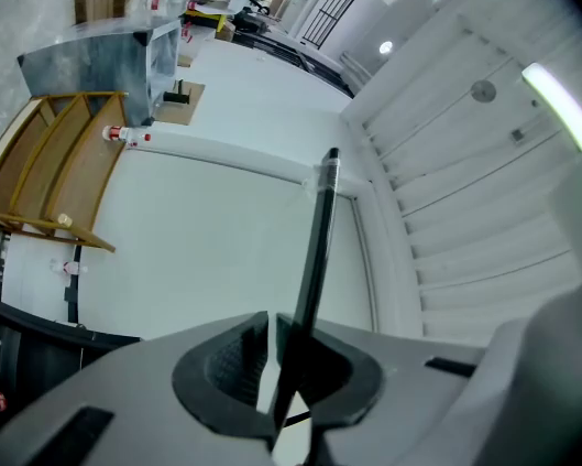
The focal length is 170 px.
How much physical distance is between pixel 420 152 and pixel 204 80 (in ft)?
7.074

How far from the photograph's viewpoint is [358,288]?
137.0cm

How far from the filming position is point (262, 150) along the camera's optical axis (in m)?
1.048

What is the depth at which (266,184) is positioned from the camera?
121.2 centimetres

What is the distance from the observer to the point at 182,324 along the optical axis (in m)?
0.667

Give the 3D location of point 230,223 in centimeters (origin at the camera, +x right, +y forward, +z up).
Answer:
(-36.9, 97.2, 6.1)

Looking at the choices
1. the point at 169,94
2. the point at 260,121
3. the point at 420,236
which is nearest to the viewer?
the point at 169,94

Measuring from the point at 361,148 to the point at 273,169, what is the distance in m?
1.275

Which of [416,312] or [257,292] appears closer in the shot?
[257,292]

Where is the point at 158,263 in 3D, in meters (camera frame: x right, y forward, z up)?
(-0.672, 0.694, -0.163)

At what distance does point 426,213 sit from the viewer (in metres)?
1.357

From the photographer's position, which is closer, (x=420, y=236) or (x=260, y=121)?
(x=260, y=121)

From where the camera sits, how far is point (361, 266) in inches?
58.25

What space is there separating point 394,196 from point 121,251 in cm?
228.0

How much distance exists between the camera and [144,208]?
719 mm

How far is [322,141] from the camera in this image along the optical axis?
4.862 feet

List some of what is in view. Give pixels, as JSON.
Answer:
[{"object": "dark strip", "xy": [317, 229]}]

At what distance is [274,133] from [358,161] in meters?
1.023
